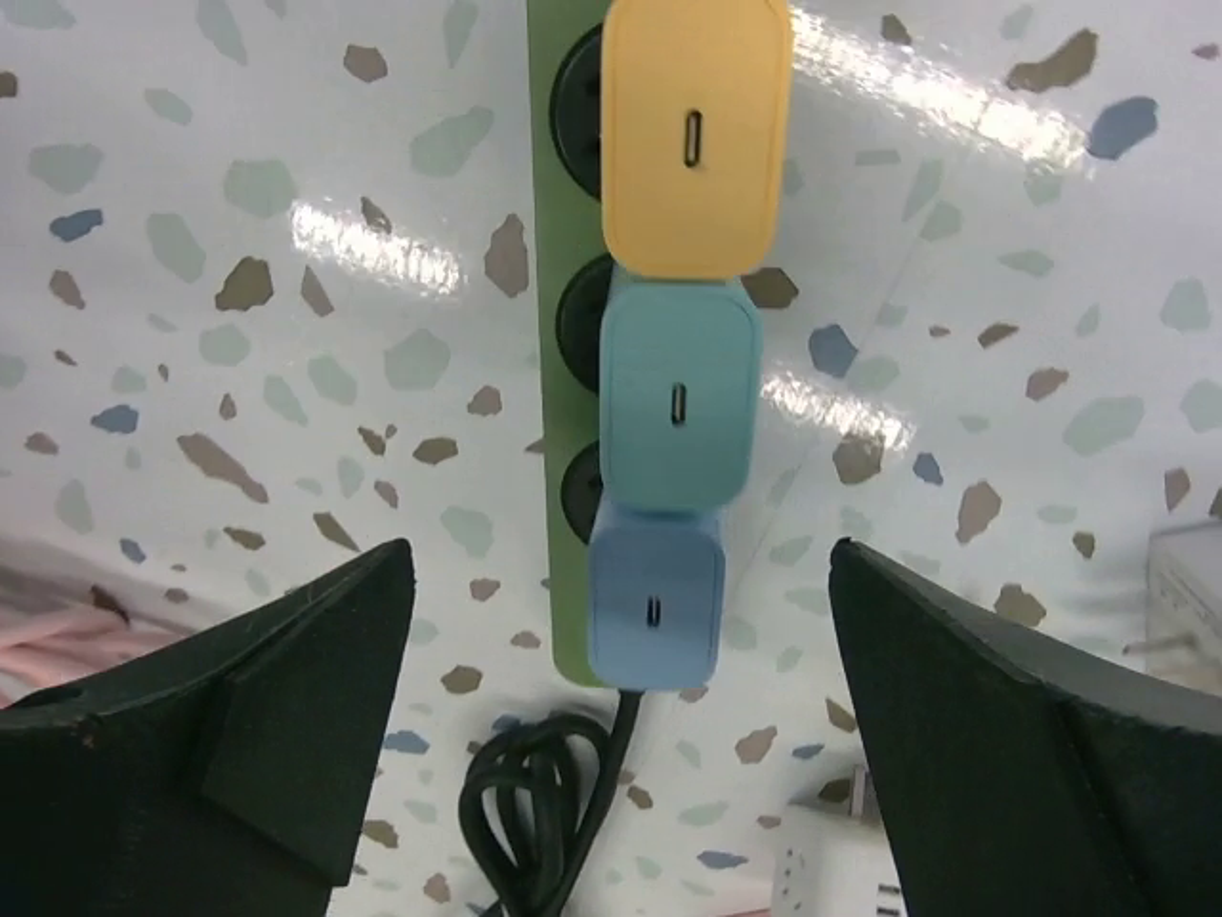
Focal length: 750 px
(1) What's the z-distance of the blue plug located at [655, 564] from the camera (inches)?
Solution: 5.8 inches from the camera.
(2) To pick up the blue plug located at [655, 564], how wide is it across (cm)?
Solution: I'd put it at 2.7 centimeters.
